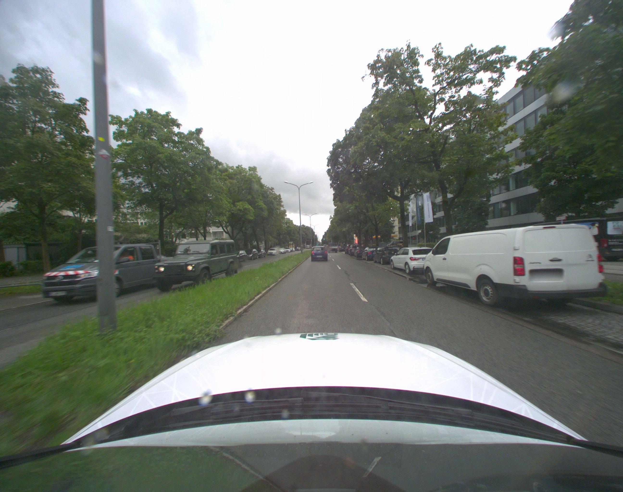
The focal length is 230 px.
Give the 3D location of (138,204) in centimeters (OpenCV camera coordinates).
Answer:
(-1541, -345, 2019)

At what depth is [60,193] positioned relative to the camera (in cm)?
945

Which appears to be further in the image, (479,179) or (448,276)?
(479,179)

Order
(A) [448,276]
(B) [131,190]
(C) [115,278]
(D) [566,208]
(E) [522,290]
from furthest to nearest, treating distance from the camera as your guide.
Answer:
(D) [566,208] → (B) [131,190] → (C) [115,278] → (A) [448,276] → (E) [522,290]

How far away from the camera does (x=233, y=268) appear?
12.4m

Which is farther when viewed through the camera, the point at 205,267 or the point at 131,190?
the point at 131,190

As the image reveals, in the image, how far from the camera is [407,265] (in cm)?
1244

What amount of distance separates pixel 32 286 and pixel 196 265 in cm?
817

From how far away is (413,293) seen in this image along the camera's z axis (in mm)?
7373

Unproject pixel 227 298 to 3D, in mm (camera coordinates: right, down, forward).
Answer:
(-2003, 1217, 5313)

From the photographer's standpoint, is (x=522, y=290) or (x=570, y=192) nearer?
(x=522, y=290)

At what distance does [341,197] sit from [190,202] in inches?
557

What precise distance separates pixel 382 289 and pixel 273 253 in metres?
42.8

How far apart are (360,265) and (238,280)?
38.8 feet

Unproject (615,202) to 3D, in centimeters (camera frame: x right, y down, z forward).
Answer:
(2189, -303, 1705)

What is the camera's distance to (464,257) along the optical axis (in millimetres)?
6801

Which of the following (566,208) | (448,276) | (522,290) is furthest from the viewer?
(566,208)

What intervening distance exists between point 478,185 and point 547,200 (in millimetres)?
13264

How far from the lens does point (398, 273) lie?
12882 mm

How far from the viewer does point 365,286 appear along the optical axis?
884 centimetres

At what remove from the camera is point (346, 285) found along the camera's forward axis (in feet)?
29.6

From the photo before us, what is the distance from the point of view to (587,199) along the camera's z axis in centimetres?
1947

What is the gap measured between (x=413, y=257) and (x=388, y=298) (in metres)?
5.96
